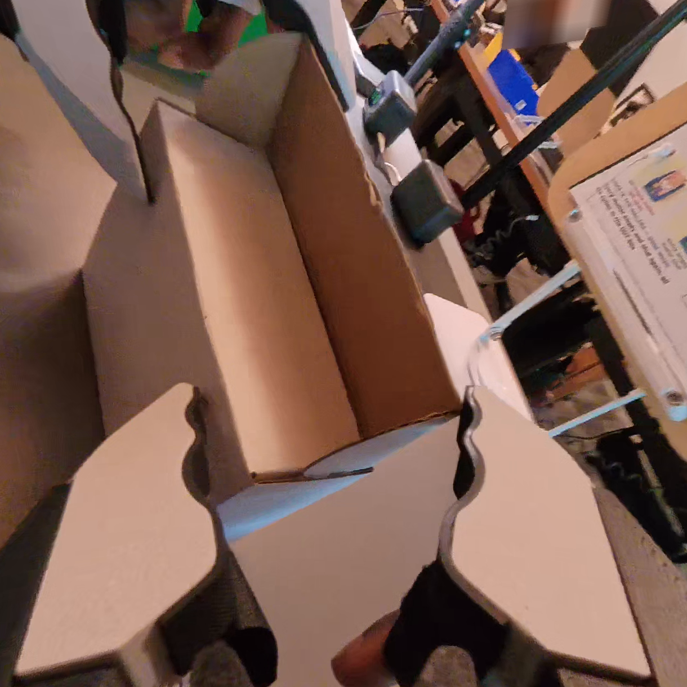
(1) Guess how far the point at column 548, row 424 is from the lens.
Solution: 106.9 in
(2) Which is the more distant of the point at column 399, row 405 and the point at column 585, row 233?
Solution: the point at column 585, row 233
(3) Need depth of the point at column 192, row 331 from the camera.
Solution: 5.8 in
(4) Tell me if the point at column 156, row 212 is beyond 3 in from the camera. (yes/no)
Solution: yes
(5) the depth at the point at column 351, row 605?
Solution: 9.6 in
(6) Checking: how far is the point at column 436, row 262 from my camera right now?
Solution: 24.5 in
